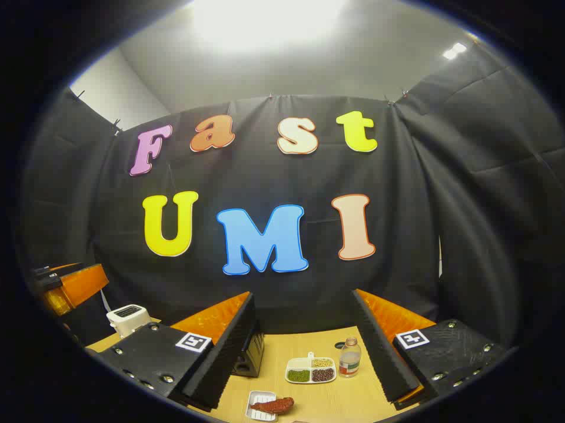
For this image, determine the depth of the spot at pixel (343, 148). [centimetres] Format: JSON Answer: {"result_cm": 78.3}
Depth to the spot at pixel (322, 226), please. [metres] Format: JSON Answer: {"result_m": 0.727}
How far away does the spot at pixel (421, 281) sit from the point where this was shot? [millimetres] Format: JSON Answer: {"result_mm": 610}
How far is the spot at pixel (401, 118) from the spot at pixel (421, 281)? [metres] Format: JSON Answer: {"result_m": 0.981}
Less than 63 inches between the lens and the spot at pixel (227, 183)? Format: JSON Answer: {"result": true}
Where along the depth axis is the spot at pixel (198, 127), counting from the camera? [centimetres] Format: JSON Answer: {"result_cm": 78.4}
